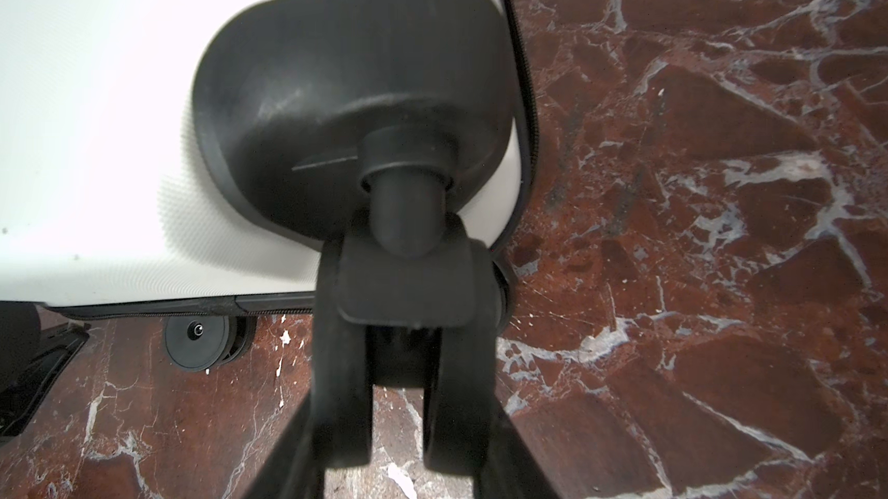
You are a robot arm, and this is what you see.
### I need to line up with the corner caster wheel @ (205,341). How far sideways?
left by 14.6 cm

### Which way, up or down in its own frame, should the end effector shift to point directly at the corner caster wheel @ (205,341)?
down

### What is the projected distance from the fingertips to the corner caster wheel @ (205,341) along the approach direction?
about 14.1 cm

